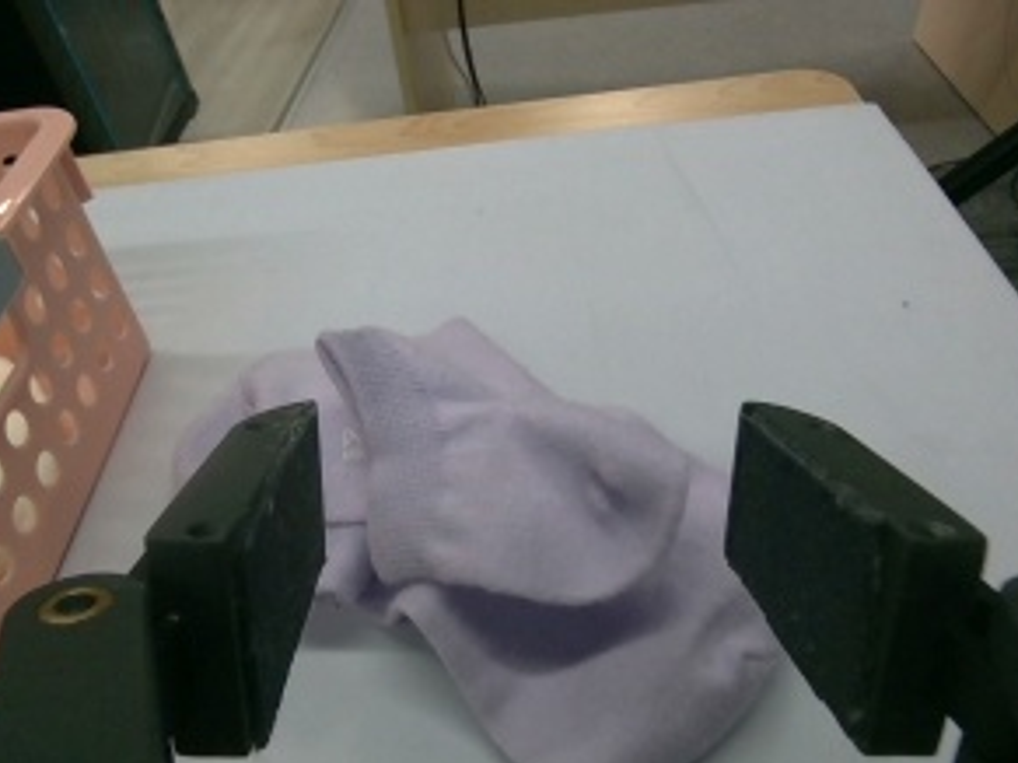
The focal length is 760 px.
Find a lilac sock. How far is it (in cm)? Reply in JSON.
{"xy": [515, 526], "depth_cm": 15.6}
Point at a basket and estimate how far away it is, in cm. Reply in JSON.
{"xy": [68, 316], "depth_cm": 21.1}
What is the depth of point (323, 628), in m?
0.183
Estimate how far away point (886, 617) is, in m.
0.070
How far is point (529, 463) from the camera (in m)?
0.164
